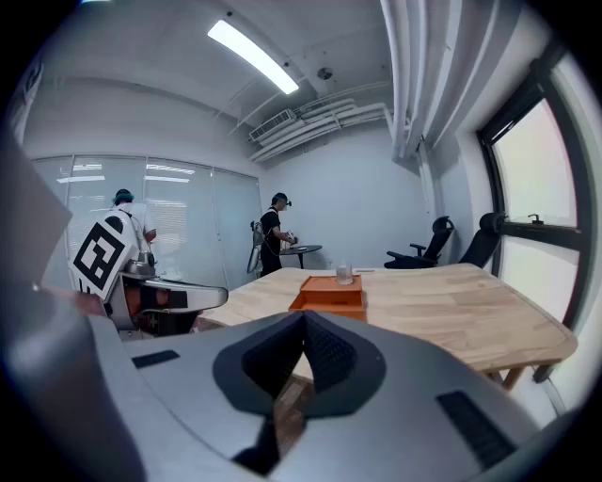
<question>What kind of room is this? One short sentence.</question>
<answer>It is an office-like room with white walls and exposed ceiling pipes.</answer>
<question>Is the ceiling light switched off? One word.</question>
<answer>No</answer>
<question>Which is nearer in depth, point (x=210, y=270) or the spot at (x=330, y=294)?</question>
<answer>The spot at (x=330, y=294)</answer>
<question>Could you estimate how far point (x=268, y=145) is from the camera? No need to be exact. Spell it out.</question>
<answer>Two hundred forty-three centimetres</answer>
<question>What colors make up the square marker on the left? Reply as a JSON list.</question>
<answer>["black", "white"]</answer>
